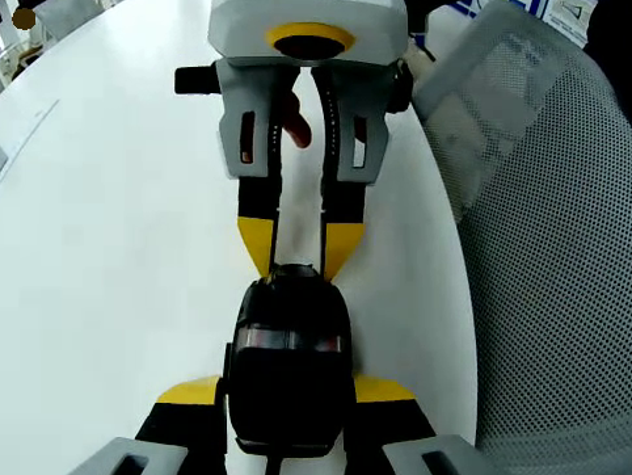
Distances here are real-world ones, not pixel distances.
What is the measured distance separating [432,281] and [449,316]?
0.030 metres

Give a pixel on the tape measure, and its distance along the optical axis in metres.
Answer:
(286, 354), 0.084 metres

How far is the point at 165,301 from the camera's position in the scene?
0.170 m

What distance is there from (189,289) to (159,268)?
0.100 ft

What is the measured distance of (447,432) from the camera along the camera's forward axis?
0.469 ft

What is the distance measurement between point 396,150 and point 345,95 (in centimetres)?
15.4

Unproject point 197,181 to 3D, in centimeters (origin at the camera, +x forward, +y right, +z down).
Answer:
(22.2, -10.1, -4.8)

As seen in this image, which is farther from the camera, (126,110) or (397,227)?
(126,110)

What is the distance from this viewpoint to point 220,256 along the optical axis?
0.191 m

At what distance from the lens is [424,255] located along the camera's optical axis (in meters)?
0.208

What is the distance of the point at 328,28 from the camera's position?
6.5 centimetres

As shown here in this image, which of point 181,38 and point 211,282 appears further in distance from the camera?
point 181,38

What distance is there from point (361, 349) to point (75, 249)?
0.246 metres

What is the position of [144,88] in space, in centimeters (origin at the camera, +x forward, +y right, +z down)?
(29.8, -23.6, -21.2)

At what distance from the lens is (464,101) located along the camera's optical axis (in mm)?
273

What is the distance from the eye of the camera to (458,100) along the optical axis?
282 millimetres

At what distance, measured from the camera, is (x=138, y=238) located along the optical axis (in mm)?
190

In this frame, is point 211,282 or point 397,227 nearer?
point 211,282

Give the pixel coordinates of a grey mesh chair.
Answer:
(574, 239)
